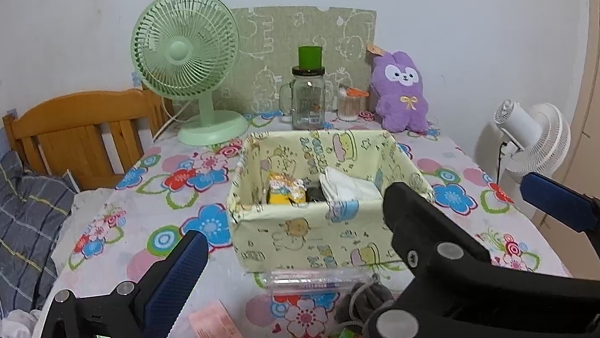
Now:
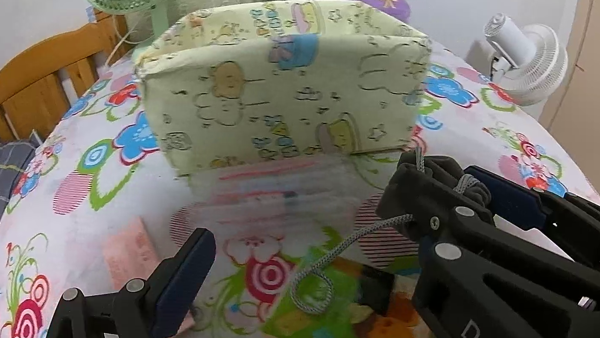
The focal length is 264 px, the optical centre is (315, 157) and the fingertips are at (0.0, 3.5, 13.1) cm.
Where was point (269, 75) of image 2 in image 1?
[325, 225]
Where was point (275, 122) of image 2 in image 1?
[324, 249]
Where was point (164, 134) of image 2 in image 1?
[245, 251]
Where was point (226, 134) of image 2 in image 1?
[290, 254]
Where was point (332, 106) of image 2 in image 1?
[363, 239]
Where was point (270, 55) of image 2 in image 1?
[327, 214]
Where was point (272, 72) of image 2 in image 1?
[327, 223]
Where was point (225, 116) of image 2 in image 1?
[291, 245]
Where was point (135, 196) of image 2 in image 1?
[211, 284]
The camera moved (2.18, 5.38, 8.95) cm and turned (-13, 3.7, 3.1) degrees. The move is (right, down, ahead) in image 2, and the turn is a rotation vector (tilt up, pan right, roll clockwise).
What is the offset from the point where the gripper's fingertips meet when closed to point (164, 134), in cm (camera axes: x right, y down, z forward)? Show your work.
Match in image 1: (245, 251)
Lens distortion: too large to triangulate
Estimated depth: about 15.5 cm
Right of the camera: about -10.1 cm
Down from the camera: about -1.5 cm
Offset = (right, down, depth) - fingertips = (-10.1, -1.5, 15.5) - (0.0, 3.5, 13.1) = (-10.1, -5.0, 2.4) cm
Would closing now pinch that exact spot? no
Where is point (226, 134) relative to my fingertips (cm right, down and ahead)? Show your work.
Match in image 1: (290, 254)
Lens distortion: too large to triangulate
Estimated depth: about 16.6 cm
Right of the camera: about -5.9 cm
Down from the camera: about -1.5 cm
Offset = (right, down, depth) - fingertips = (-5.9, -1.5, 16.6) - (0.0, 3.5, 13.1) = (-5.9, -5.0, 3.5) cm
Would closing now pinch that exact spot? no
